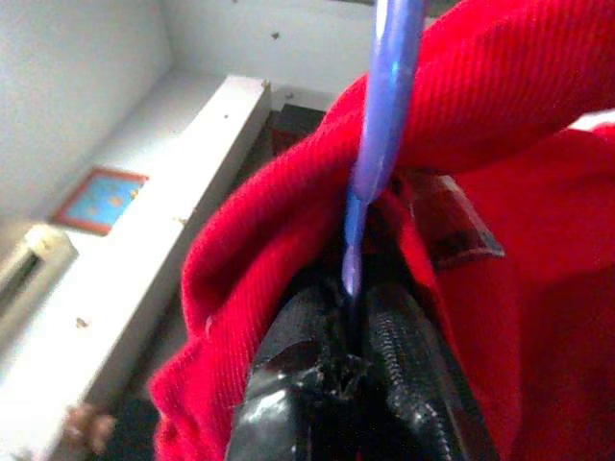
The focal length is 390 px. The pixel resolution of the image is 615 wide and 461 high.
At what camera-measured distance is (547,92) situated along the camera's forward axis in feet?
0.22

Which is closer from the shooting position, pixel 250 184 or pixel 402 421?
pixel 402 421

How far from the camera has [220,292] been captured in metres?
0.09

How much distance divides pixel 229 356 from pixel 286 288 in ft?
0.07

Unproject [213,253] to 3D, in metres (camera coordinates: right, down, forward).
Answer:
(-0.020, 0.006, 0.084)

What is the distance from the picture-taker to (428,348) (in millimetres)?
61

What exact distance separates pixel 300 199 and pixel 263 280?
1.8 centimetres

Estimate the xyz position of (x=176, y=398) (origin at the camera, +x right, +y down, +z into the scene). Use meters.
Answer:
(-0.031, 0.041, 0.092)

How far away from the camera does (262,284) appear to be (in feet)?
0.25

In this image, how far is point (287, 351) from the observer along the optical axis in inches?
2.41

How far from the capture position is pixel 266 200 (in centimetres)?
7.9

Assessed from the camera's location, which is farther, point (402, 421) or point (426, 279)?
point (426, 279)

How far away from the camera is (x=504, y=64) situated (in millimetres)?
65

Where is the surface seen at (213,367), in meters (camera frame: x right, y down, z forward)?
(-0.020, 0.030, 0.082)

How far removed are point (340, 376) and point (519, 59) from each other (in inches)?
2.36

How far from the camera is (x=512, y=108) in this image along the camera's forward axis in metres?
0.07

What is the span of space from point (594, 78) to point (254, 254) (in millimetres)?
72

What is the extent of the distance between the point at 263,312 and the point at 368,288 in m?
0.02

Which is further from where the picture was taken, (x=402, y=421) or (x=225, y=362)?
(x=225, y=362)

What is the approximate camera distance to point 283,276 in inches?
2.97
